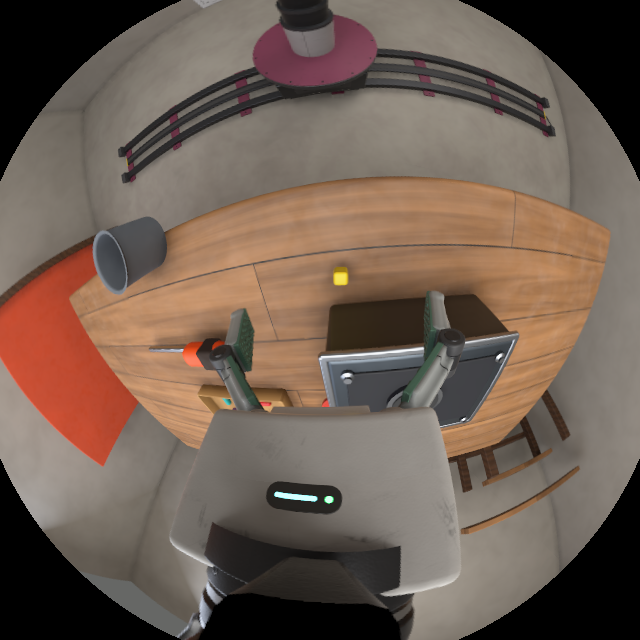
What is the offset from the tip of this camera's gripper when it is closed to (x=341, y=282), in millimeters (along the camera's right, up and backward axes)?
(14, 37, -81)

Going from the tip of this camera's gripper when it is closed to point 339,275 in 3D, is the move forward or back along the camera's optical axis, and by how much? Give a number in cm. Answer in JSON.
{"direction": "forward", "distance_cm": 7.7}

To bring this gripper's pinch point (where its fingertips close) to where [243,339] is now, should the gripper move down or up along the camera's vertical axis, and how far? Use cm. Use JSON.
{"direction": "down", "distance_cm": 1.9}

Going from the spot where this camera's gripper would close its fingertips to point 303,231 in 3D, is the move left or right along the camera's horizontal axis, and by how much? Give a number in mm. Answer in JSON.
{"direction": "left", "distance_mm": 31}

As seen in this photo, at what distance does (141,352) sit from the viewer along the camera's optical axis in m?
0.409

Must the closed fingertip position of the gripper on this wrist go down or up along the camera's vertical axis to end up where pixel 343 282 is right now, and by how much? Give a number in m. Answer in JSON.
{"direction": "up", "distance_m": 0.037}

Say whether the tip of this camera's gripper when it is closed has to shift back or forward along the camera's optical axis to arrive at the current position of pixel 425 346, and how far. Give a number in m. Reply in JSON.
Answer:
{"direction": "back", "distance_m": 0.045}

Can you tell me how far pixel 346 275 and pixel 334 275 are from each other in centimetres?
1.4

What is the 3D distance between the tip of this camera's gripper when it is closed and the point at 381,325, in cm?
8.7

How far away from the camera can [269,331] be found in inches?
12.64

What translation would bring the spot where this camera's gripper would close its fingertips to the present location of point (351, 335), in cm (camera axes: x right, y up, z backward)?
(2.2, -2.2, -6.0)

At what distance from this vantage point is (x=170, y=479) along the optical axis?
1.304 metres

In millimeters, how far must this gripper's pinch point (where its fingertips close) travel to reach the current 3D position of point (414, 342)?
93

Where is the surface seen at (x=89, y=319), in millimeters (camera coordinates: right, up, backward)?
(-737, 2, -378)

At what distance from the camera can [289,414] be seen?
6.2 centimetres

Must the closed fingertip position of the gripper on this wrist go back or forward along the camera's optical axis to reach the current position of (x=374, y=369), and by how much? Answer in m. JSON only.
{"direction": "forward", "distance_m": 0.039}

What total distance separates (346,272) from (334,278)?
0.015 m

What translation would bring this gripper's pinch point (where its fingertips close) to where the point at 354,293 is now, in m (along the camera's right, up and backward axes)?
(0.034, 0.029, -0.114)

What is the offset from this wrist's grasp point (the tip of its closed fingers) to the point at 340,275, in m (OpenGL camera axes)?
(0.012, 0.044, -0.077)

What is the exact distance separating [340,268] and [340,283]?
0.020 metres
